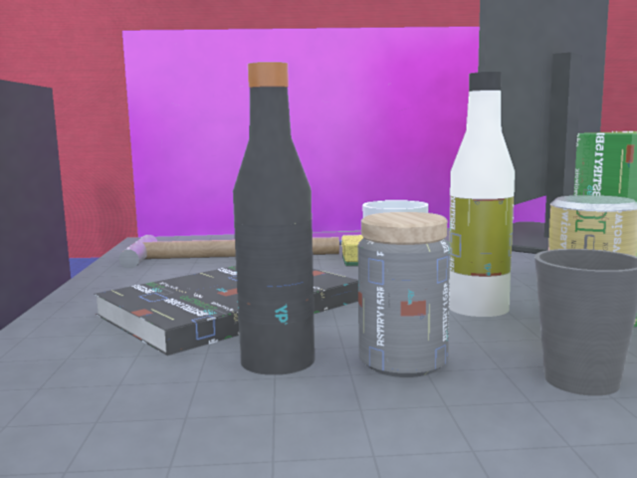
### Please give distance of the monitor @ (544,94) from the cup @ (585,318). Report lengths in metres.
0.559

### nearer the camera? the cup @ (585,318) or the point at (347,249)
cup @ (585,318)

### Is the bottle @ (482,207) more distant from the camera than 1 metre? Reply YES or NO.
NO

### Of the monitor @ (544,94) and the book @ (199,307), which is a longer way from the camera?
monitor

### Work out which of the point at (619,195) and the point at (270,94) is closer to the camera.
point at (270,94)

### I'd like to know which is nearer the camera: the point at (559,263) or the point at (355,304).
point at (559,263)

